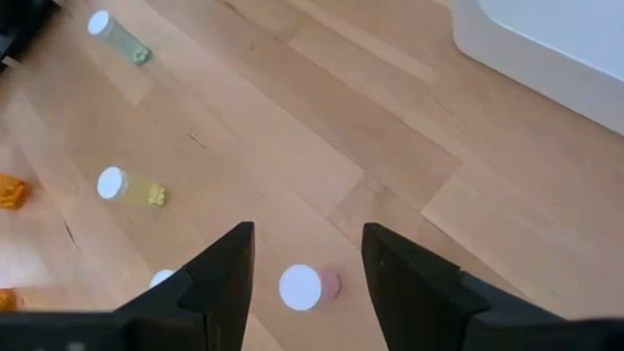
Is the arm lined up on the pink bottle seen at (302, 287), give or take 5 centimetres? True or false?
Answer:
False.
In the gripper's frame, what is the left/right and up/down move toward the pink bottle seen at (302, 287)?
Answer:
0.7 centimetres right, 7.8 centimetres down.
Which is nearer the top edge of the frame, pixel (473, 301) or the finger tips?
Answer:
The finger tips.
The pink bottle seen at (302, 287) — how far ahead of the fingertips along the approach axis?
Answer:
Approx. 7.8 centimetres.
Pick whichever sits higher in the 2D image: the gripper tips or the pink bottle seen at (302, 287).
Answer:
The gripper tips.
